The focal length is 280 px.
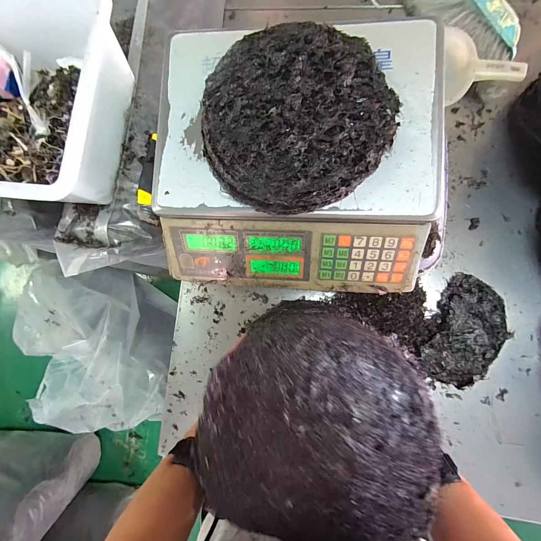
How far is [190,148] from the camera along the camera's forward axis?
0.331 meters

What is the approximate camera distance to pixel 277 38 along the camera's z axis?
0.976ft

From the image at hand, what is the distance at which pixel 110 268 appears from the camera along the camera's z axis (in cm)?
93.2

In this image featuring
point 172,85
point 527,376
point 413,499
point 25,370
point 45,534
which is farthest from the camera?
point 25,370

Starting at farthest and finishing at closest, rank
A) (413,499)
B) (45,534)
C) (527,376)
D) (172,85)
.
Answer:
(45,534) > (527,376) > (172,85) > (413,499)

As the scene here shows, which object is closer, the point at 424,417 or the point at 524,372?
the point at 424,417

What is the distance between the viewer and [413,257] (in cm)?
33.9

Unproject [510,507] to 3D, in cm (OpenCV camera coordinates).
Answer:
(41.9, 41.4, 48.6)

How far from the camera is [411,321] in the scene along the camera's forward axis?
0.526 m

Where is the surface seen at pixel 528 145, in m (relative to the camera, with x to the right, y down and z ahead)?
(0.491, -0.237, 0.528)

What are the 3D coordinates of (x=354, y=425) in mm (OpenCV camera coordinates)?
(69, 127, 228)

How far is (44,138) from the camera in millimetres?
409

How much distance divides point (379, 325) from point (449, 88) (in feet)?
1.516

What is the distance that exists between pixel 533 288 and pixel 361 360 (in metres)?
0.497

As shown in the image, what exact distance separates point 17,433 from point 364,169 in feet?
5.203

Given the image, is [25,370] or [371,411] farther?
[25,370]

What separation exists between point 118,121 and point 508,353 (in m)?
0.774

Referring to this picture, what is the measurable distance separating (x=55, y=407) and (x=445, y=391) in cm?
84.2

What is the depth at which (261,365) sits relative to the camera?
25.1 centimetres

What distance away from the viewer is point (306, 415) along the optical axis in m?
0.236

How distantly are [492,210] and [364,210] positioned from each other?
1.341ft

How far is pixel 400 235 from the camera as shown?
1.061 ft

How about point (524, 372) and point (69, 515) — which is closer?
point (524, 372)
